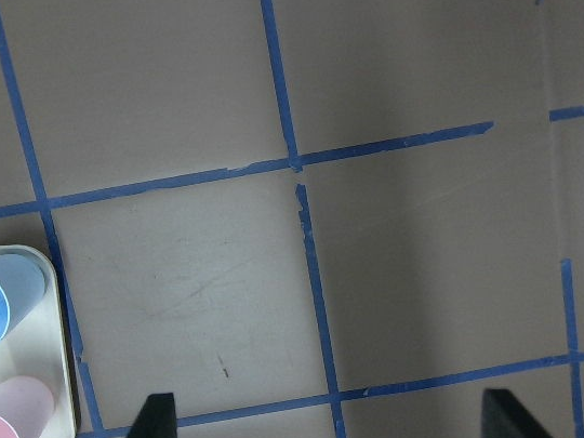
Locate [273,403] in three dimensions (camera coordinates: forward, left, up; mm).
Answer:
(501, 19, -185)

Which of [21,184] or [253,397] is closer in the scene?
[21,184]

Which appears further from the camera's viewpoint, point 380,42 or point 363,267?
point 363,267

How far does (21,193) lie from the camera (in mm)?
466

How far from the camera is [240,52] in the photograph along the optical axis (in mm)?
450

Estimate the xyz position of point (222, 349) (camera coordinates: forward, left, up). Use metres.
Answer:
(0.492, 0.069, -0.129)

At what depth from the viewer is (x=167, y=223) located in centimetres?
47.2

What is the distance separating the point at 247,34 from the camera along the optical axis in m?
0.448

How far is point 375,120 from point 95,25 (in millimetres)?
265

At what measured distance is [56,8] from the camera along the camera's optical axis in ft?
1.451

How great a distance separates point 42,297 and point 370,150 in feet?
1.103

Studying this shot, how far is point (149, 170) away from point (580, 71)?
1.322 ft

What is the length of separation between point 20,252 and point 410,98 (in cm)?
38.9

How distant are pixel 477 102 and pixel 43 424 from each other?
500 millimetres

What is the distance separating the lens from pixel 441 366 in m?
0.497

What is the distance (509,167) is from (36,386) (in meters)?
0.494

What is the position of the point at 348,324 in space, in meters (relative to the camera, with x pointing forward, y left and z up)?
(0.489, -0.055, -0.103)

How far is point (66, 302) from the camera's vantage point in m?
0.482

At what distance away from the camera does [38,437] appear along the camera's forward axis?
45.6 cm

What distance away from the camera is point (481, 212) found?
0.474 meters

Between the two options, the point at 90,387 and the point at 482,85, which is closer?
the point at 482,85
